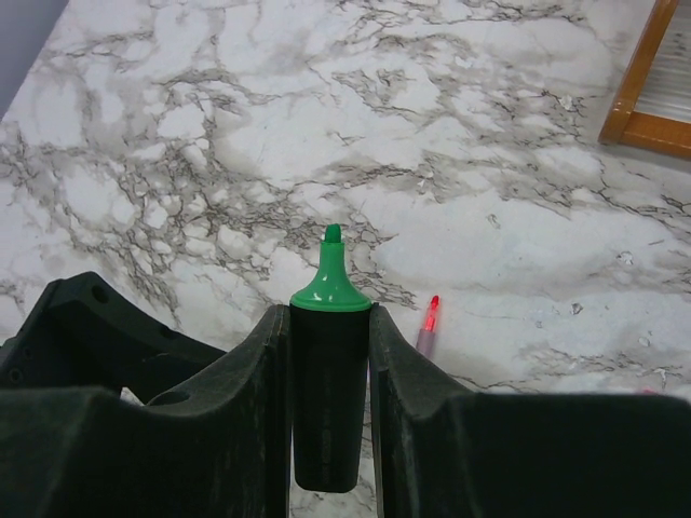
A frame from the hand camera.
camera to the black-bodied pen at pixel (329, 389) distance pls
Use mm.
142
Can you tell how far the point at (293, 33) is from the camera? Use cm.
40.1
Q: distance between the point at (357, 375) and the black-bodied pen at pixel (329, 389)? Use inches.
0.4
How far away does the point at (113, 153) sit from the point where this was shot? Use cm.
43.4
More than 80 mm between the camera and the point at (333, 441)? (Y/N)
Y.
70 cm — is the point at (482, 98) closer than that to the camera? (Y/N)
Y.
